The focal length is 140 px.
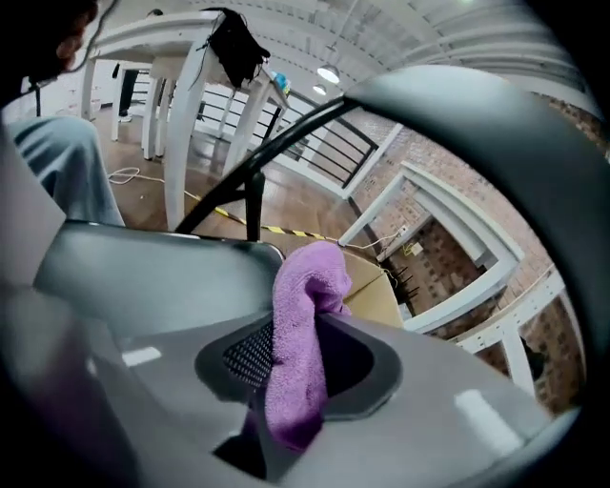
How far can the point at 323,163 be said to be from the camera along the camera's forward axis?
2.103 m

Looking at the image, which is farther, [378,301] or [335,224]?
[335,224]

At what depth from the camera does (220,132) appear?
156.6 cm

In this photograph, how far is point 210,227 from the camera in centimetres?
65.2

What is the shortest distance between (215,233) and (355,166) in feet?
7.396

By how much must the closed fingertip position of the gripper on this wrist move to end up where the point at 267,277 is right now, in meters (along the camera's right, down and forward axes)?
(-0.036, -0.007, 0.068)

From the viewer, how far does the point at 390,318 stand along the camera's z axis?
1.465ft

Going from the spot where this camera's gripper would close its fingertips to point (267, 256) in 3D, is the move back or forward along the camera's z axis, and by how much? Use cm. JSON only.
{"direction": "forward", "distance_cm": 9.2}

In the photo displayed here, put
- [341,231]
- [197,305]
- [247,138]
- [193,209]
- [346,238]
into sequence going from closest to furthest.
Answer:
[197,305] < [193,209] < [247,138] < [346,238] < [341,231]

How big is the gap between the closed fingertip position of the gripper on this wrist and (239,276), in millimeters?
82

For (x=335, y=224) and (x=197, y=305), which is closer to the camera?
(x=197, y=305)

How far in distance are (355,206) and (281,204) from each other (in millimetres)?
1365

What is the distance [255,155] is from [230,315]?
165mm

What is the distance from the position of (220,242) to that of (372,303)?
2.039 feet

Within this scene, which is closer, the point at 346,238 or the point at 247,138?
the point at 247,138

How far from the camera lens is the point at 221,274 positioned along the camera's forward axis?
14.6 cm

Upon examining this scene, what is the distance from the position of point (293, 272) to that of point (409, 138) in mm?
2367

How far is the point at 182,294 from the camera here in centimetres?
11.0

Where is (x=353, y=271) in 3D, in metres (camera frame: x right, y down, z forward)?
(0.211, 0.125, 0.569)

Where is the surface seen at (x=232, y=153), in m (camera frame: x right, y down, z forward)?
(-0.421, -0.525, 0.741)

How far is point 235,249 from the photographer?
17.9cm

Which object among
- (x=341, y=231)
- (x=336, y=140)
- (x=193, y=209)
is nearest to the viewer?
(x=193, y=209)

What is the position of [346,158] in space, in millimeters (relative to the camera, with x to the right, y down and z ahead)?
(703, -1301, 2042)

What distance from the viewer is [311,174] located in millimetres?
2148

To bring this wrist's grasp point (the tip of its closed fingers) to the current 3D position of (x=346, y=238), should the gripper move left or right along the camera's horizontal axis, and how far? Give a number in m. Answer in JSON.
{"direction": "right", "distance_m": 0.360}

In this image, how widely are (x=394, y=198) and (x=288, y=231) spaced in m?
1.315

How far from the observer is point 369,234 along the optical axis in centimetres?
162.3
